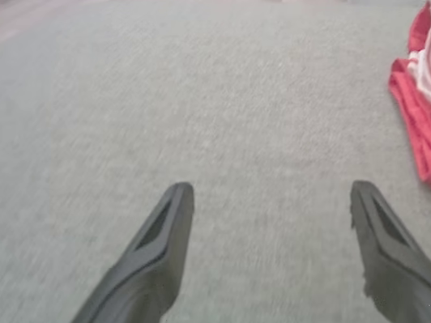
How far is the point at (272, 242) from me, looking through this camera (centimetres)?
17.3 cm.
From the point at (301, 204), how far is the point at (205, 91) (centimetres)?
11.4 cm.
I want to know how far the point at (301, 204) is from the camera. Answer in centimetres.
18.5 cm.
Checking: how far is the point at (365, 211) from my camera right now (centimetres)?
9.2 cm.
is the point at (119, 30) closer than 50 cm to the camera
Yes.
